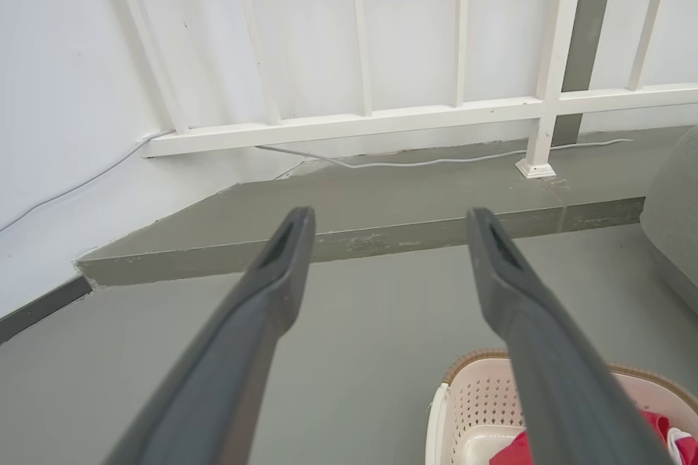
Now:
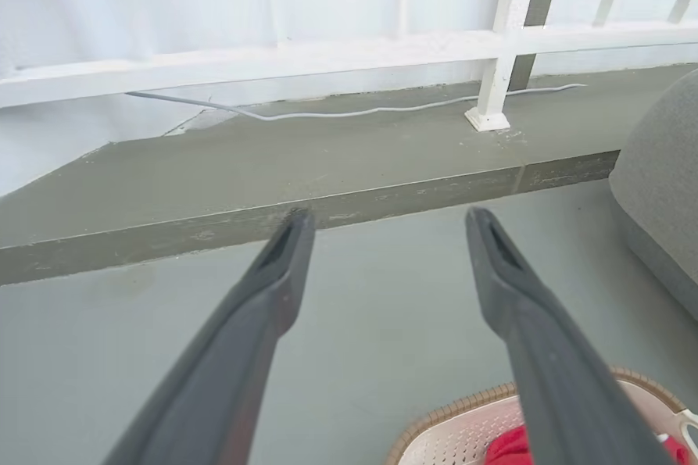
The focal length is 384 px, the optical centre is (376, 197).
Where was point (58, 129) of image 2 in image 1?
[205, 171]
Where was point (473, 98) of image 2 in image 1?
[522, 151]
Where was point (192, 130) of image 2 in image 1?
[295, 176]
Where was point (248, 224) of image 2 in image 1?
[336, 245]
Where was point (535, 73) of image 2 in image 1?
[584, 130]
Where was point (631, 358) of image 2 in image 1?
[659, 370]
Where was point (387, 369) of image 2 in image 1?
[440, 359]
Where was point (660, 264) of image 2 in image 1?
[685, 288]
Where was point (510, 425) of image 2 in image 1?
hidden
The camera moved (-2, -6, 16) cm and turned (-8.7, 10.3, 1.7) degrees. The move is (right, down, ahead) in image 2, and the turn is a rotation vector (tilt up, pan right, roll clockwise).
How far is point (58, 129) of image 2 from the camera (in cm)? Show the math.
Match in image 1: (205, 171)
Lens distortion: too large to triangulate
Depth by eye: about 63.3 cm
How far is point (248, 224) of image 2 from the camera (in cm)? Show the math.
Match in image 1: (336, 245)
Lens distortion: small
With the camera's turn undone = (336, 245) rotated by (8.7, -10.3, -1.7) degrees = (265, 189)
Parallax in y = 189 - 224 = -35 px
Pixels from centre = 189 - 197 = -8 px
Depth = (focal length * move down - pixels from centre * move ahead) / parallax = (384 * (-6) - (-8) * 16) / (-35) = (-2304 - (-128)) / (-35) = -2176 / (-35) = 62.2 cm
